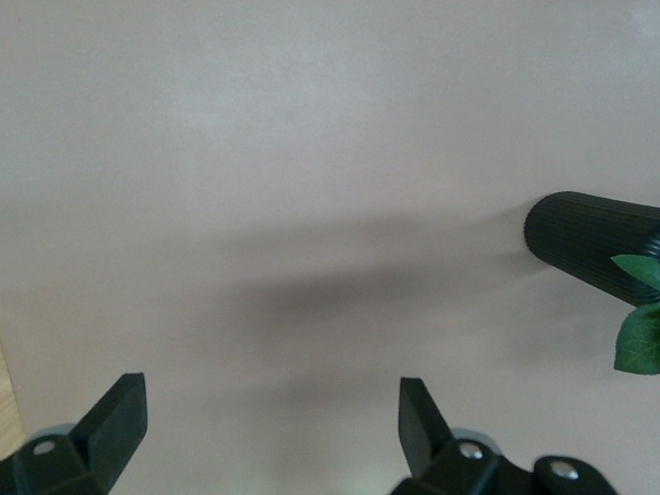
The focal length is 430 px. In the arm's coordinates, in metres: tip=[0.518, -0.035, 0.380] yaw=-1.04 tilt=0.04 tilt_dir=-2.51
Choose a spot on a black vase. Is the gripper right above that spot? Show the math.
Black vase: pixel (574, 231)
Going straight down, the gripper lands at: (292, 228)
Error right in the picture ~ 0.291 m
Error up in the picture ~ 0.009 m
Picture right, in the arm's axes = (cos(yaw), sin(yaw)) = (cos(-1.04), sin(-1.04)) = (0.506, -0.862)
Picture up, in the arm's axes = (-sin(yaw), cos(yaw)) = (0.862, 0.506)
Move = error right * picture right + error up * picture up = 0.291 * (0.506, -0.862) + 0.009 * (0.862, 0.506) = (0.155, -0.246) m
Target = tip + move = (0.518, -0.035) + (0.155, -0.246) = (0.673, -0.281) m
Length of the move = sqrt(0.155**2 + (-0.246)**2) = 0.291 m
Lined up (within 0.02 m)? 0.291 >= 0.02, so no
